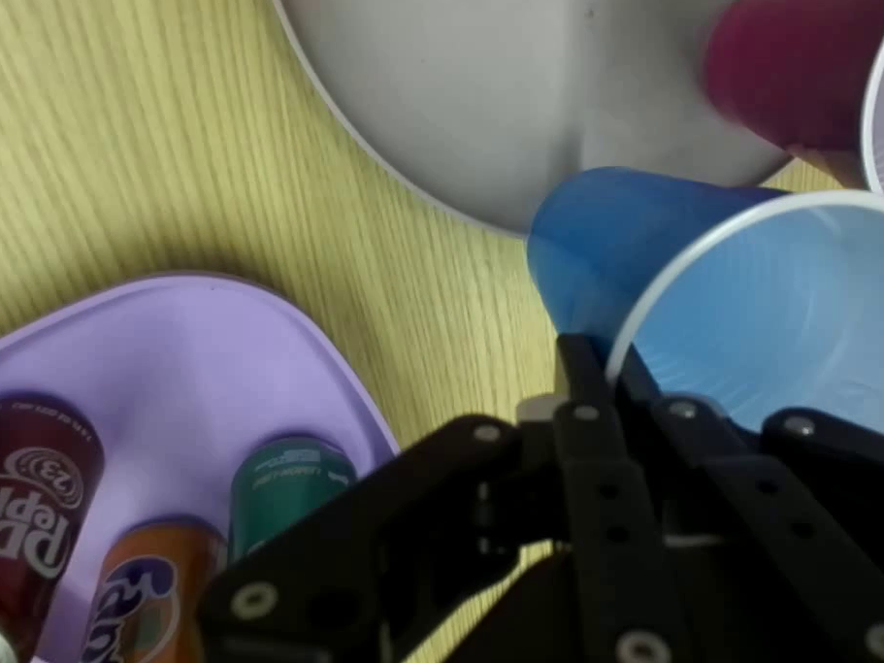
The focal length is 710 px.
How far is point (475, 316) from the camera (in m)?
0.324
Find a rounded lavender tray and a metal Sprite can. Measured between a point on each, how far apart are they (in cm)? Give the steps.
Rounded lavender tray: pixel (217, 344), depth ≈ 29.4 cm
Metal Sprite can: pixel (284, 489), depth ≈ 29.3 cm
Difference in the image plane ≈ 6.6 cm
Depth difference = 29.4 - 29.3 = 0.1 cm
Straight-line distance = √(difference in the image plane² + depth difference²) = √(6.6² + 0.1²) = 6.6 cm
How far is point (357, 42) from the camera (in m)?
0.253
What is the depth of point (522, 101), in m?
0.280
